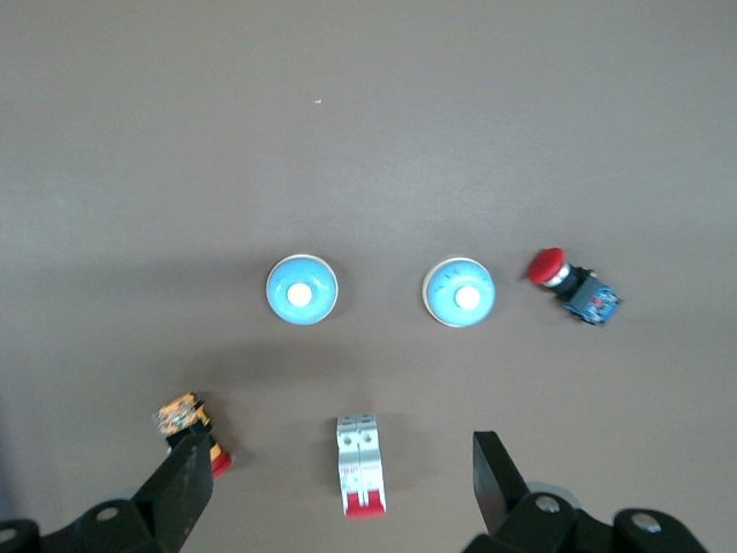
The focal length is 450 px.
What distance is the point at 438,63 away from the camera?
0.389m

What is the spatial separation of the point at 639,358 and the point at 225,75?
0.466m

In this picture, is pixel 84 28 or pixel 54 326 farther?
pixel 54 326

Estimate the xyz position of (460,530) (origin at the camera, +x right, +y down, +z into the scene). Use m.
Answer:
(0.089, 0.253, 0.444)

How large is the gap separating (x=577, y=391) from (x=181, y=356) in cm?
37.9

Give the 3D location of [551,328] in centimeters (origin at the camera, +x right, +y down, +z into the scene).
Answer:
(17.1, 4.8, 42.3)

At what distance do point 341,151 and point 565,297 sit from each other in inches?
9.46

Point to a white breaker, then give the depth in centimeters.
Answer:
(361,463), 36.7 centimeters

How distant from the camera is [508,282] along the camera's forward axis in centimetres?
41.6

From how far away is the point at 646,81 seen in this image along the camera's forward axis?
1.308ft

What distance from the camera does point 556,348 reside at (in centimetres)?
42.6

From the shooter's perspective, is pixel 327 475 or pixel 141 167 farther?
pixel 327 475

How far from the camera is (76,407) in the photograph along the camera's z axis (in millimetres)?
412

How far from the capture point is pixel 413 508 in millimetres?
439

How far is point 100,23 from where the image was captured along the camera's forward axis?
1.225 feet

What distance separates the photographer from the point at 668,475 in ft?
1.465

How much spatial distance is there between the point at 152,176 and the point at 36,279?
141mm

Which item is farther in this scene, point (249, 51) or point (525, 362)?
point (525, 362)
